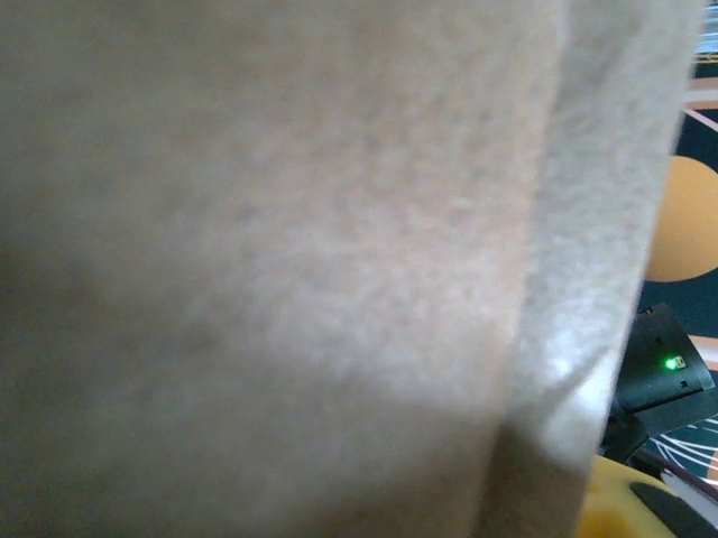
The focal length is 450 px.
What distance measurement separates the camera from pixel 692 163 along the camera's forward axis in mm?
602

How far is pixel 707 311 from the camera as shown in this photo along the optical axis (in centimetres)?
58.9

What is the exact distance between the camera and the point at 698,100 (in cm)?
60.1

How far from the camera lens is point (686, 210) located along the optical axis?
60.3 cm

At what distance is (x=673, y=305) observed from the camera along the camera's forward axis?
0.60m

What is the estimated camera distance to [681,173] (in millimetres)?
607

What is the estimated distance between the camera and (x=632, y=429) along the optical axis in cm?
27.6

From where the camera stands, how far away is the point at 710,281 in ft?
1.94
